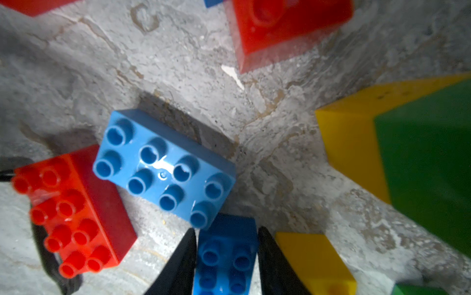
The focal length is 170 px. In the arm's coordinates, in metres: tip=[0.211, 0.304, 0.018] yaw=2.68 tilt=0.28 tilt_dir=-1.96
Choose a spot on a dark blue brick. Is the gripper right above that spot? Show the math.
Dark blue brick: pixel (225, 260)
Where the gripper would land: (229, 238)
Offset right in the image ≈ -0.002 m
Offset up in the image ≈ -0.004 m
Image right, in the arm's axes = (cos(yaw), sin(yaw)) = (cos(2.68), sin(2.68)) = (-0.895, 0.445)
Image up, in the arm's axes = (-sin(yaw), cos(yaw)) = (-0.445, -0.895)
Move = offset right × image right + offset up × image up = -0.002 × (-0.895, 0.445) + (-0.004) × (-0.445, -0.895) = (0.004, 0.003) m
Goal = tip + move = (0.211, 0.304) + (0.004, 0.003) = (0.215, 0.307) m
Distance to move = √(0.004² + 0.003²) = 0.005 m
Lined up (within 0.02 m)? 0.005 < 0.02, so yes
